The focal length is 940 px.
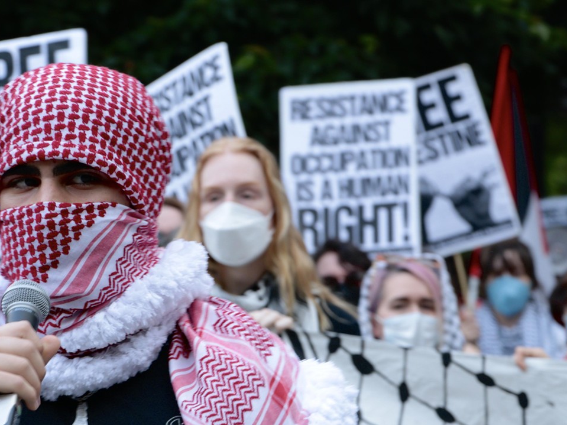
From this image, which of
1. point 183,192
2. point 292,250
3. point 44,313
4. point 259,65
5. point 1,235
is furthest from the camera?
point 259,65

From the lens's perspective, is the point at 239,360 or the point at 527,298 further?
the point at 527,298

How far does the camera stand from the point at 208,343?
1.75 metres

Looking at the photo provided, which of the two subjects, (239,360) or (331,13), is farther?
(331,13)

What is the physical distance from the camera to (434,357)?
3276 mm

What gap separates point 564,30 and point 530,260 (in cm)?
305

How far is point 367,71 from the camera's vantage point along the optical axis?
270 inches

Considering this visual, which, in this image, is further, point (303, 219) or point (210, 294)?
point (303, 219)

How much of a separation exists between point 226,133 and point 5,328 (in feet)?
12.0

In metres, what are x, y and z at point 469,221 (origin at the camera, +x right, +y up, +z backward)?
(1.19, -0.06, -6.11)

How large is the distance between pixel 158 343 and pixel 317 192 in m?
3.76

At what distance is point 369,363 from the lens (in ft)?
10.7

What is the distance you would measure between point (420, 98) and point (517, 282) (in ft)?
5.01

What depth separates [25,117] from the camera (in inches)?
67.6

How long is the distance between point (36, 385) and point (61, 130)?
1.71 feet

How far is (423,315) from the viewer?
4089mm

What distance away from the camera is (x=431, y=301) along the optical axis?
4.21 metres

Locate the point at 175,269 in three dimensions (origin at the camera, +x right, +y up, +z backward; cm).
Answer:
(-21, -11, -180)

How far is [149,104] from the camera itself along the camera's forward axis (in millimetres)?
1888

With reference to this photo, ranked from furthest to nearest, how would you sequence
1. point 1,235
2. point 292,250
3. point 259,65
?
point 259,65, point 292,250, point 1,235

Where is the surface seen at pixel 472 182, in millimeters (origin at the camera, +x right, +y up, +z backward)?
(1220, 191, -6151)

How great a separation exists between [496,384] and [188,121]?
253cm

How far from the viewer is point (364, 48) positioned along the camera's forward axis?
716 centimetres
